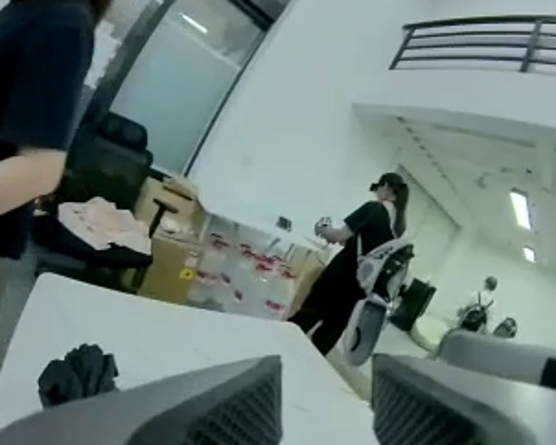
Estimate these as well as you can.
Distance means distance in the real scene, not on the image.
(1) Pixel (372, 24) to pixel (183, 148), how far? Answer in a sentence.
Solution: I'd say 8.3 ft.
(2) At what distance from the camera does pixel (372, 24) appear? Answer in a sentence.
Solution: That's 8.8 ft.
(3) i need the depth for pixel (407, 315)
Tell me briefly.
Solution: Somewhere near 15.8 ft.
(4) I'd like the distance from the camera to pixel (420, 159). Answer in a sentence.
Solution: I'd estimate 12.5 ft.
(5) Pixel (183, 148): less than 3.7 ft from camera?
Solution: No.
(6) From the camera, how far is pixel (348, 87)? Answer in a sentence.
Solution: It's about 9.4 ft away.
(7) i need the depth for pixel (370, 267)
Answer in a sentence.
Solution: I'd estimate 5.2 ft.
